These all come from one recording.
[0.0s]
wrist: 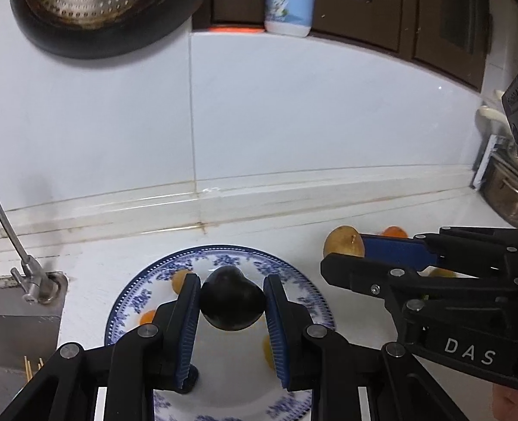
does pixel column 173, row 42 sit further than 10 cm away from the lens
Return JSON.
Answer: {"answer": true}
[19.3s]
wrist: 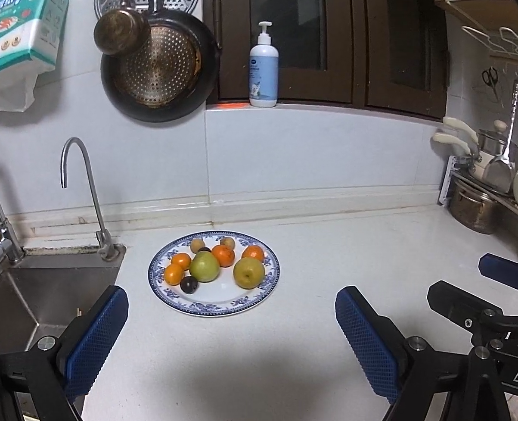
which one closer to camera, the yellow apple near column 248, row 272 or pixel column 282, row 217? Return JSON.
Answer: {"answer": "yellow apple near column 248, row 272"}
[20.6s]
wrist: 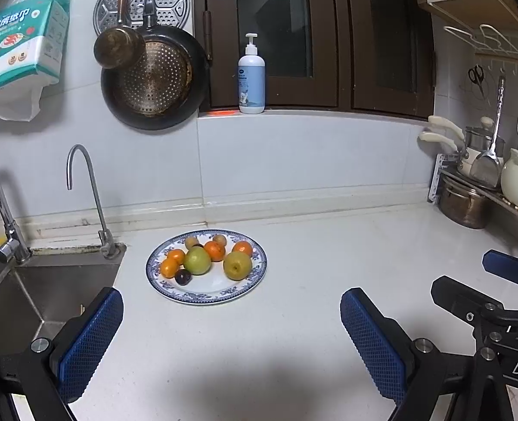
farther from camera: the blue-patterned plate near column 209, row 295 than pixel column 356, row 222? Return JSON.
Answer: {"answer": false}
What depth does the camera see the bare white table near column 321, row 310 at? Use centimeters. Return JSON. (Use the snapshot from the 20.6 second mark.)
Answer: {"answer_cm": 37.9}
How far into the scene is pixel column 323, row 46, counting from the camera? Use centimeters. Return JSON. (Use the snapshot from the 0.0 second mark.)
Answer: {"answer_cm": 27.5}
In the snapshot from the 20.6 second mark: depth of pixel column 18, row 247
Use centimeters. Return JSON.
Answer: {"answer_cm": 43.6}
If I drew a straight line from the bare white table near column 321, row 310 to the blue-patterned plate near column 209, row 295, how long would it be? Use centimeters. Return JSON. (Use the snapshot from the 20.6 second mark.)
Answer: {"answer_cm": 17.5}
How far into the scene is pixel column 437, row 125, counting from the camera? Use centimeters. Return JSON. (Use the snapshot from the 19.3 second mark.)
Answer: {"answer_cm": 63.3}
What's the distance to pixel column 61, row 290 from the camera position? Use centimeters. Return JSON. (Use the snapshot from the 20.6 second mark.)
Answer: {"answer_cm": 48.3}
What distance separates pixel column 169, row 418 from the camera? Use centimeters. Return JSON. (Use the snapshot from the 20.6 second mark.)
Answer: {"answer_cm": 21.0}
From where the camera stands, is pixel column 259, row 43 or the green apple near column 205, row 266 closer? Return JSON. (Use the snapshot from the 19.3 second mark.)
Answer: {"answer": "green apple near column 205, row 266"}
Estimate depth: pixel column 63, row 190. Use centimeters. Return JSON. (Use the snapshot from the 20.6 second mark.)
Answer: {"answer_cm": 51.6}
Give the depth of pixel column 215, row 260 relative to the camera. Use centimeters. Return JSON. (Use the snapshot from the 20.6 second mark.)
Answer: {"answer_cm": 47.4}
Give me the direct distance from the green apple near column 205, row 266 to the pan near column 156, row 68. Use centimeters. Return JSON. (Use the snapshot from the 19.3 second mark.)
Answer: {"answer_cm": 35.0}
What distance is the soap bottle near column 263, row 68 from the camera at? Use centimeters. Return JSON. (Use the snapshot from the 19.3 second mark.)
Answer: {"answer_cm": 47.7}
